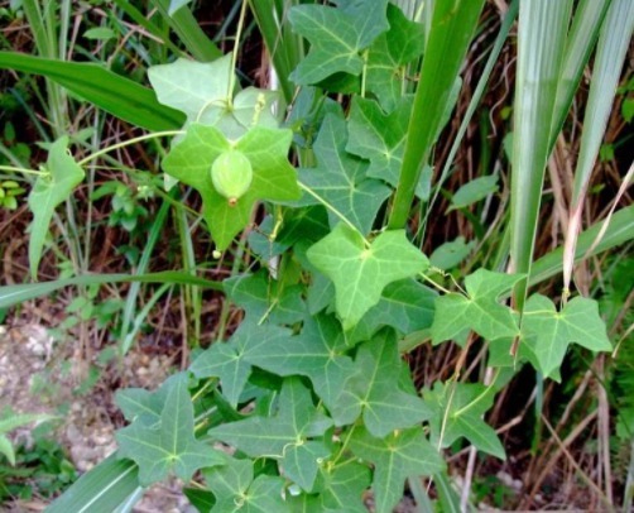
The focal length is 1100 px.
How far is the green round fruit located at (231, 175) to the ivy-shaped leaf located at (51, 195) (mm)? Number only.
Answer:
77
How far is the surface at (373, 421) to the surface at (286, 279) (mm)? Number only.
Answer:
84
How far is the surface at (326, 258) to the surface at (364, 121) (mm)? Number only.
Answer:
72
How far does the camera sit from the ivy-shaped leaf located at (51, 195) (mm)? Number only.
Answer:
436
